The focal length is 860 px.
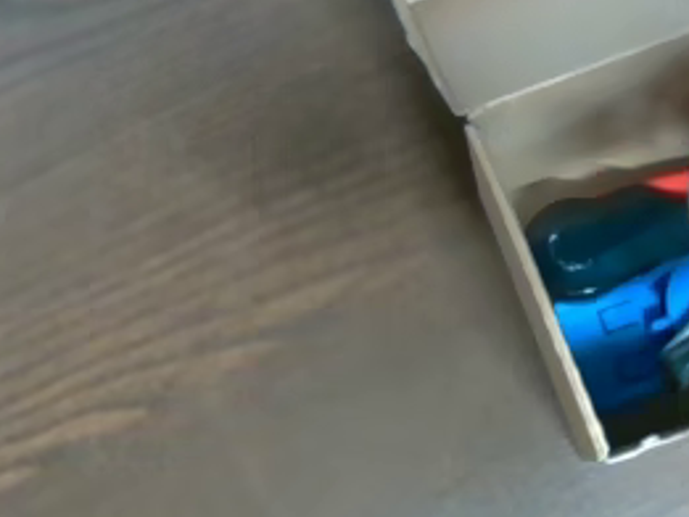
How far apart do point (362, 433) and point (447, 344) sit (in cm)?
5.8

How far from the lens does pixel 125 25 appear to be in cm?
48.1

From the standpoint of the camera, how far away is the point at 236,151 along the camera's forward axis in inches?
17.68

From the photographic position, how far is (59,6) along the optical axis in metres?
0.492

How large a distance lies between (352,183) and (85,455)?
0.607 feet

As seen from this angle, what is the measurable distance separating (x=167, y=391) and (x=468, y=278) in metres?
0.156

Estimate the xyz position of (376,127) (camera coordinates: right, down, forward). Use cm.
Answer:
(1.7, -6.6, 43.7)

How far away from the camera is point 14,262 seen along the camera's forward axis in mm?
459

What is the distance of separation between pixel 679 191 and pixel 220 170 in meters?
0.226

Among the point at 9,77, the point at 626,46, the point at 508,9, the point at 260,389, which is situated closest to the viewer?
the point at 626,46

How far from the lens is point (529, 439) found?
38.4 cm

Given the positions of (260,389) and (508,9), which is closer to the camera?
(508,9)

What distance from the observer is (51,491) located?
42.5 centimetres

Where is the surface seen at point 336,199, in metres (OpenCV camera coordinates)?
(-0.003, -0.029, 0.432)

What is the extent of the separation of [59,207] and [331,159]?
0.145 metres

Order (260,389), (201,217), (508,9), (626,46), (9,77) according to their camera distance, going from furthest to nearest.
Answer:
(9,77), (201,217), (260,389), (508,9), (626,46)

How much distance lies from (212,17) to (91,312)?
6.63 inches

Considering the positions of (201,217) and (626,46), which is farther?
(201,217)

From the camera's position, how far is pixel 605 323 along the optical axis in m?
0.375

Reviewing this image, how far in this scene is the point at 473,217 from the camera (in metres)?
0.415

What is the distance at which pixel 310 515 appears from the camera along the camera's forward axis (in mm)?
397

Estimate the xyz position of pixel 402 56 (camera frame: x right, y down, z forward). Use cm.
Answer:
(3.1, -10.4, 44.3)

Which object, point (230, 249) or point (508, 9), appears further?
point (230, 249)
